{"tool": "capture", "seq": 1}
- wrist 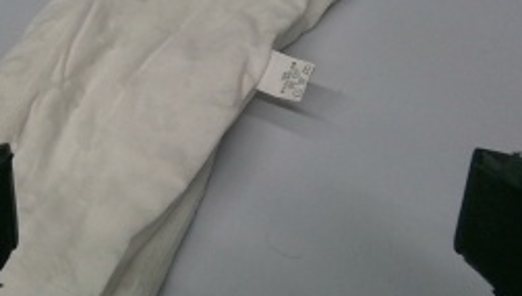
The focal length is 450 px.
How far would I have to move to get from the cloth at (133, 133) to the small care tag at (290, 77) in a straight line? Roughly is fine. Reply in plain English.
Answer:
Measured in 3D, the distance from the cloth at (133, 133) to the small care tag at (290, 77) is 8 centimetres.
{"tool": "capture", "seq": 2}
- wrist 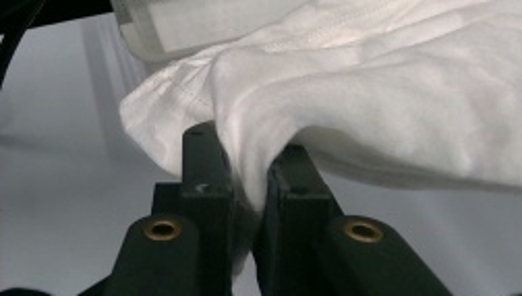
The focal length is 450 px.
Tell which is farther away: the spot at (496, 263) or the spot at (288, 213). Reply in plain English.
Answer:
Comparing how far the spot at (496, 263) and the spot at (288, 213) are from the camera, the farther is the spot at (496, 263).
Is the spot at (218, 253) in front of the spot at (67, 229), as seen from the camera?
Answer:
yes
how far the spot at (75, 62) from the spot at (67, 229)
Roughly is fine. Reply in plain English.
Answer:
The real-world distance between the spot at (75, 62) and the spot at (67, 229) is approximately 17 centimetres.
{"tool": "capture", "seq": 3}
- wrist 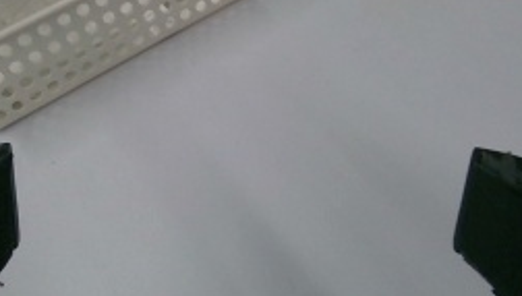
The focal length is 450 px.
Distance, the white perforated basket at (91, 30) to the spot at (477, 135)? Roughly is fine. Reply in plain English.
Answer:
A straight line from the white perforated basket at (91, 30) to the spot at (477, 135) would be 25 centimetres long.
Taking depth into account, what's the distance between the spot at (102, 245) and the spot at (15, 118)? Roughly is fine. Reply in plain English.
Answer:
The spot at (102, 245) and the spot at (15, 118) sit about 13 centimetres from each other.
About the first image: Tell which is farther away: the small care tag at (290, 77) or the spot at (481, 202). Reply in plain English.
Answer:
Between the small care tag at (290, 77) and the spot at (481, 202), the more distant from the lens is the small care tag at (290, 77).
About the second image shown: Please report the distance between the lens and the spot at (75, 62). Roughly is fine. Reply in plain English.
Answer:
The estimated depth of the spot at (75, 62) from the camera is 39 centimetres.
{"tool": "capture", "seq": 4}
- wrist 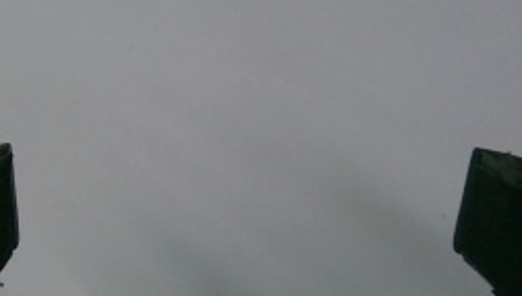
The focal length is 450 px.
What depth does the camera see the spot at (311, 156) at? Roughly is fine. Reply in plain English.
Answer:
The scene depth at the spot at (311, 156) is 21 centimetres.
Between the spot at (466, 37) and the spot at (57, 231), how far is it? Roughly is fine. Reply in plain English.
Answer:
The distance of the spot at (57, 231) from the spot at (466, 37) is about 22 centimetres.
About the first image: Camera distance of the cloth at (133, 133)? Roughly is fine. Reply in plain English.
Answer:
In camera coordinates, the cloth at (133, 133) has a depth of 20 centimetres.
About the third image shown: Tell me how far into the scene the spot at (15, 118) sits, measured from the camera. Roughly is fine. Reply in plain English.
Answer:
From the lens, the spot at (15, 118) is about 30 centimetres away.
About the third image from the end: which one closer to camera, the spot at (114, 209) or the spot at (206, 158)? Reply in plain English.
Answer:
Between the spot at (114, 209) and the spot at (206, 158), the one that comes first in depth is the spot at (206, 158).
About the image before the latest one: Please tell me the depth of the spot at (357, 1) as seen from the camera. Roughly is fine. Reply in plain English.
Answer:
The distance between the camera and the spot at (357, 1) comes out to 35 centimetres.
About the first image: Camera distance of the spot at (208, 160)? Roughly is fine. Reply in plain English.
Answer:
The distance between the camera and the spot at (208, 160) comes out to 20 centimetres.
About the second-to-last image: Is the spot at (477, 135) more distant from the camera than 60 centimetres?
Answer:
no
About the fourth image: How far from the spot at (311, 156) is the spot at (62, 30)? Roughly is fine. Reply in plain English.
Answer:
The actual distance between the spot at (62, 30) and the spot at (311, 156) is close to 19 centimetres.
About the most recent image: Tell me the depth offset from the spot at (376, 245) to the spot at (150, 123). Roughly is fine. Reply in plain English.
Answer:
With the spot at (376, 245) set to zero depth, the spot at (150, 123) sits at 4 centimetres.
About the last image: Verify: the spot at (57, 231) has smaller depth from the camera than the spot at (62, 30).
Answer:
yes
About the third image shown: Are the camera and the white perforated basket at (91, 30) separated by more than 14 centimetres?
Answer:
yes
